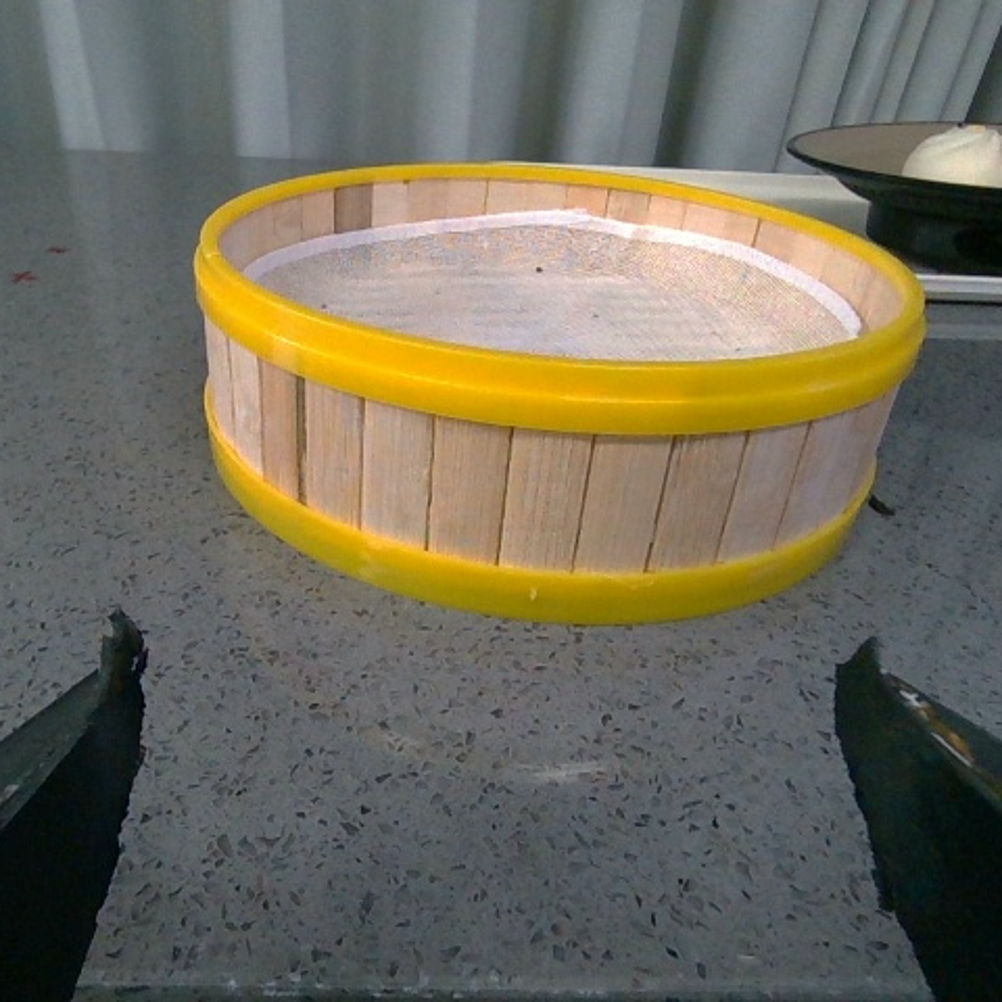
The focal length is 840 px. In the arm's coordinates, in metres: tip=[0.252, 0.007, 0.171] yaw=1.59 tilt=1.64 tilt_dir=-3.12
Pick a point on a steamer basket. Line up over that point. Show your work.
Steamer basket: pixel (554, 418)
Spot straight below the gripper: (453, 992)
Error right in the picture ≈ 0.022 m
Error up in the picture ≈ 0.082 m
Picture right, in the arm's axes = (cos(yaw), sin(yaw)) = (cos(1.59), sin(1.59)) = (-0.019, 1.000)
Picture up, in the arm's axes = (-sin(yaw), cos(yaw)) = (-1.000, -0.019)
Move = error right · picture right + error up · picture up = 0.022 · (-0.019, 1.000) + 0.082 · (-1.000, -0.019) = (-0.082, 0.020) m
Target = tip + move = (0.252, 0.007) + (-0.082, 0.020) = (0.170, 0.027) m
Distance to move = √((-0.082)² + 0.020²) = 0.084 m
Lined up before moving (within 0.02 m)? 0.084 ≥ 0.02, so no
